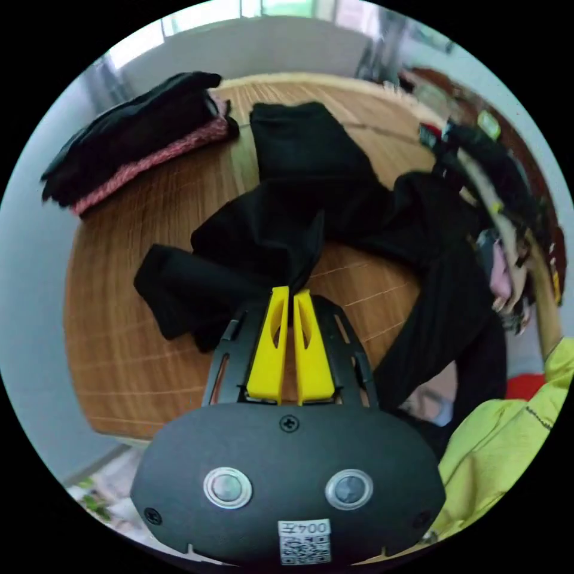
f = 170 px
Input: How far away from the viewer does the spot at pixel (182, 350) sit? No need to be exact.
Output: The spot at pixel (182, 350) sits about 24 centimetres away.
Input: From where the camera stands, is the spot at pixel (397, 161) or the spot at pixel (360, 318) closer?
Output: the spot at pixel (360, 318)
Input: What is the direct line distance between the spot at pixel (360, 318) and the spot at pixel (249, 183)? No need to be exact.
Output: That's roughly 35 centimetres.
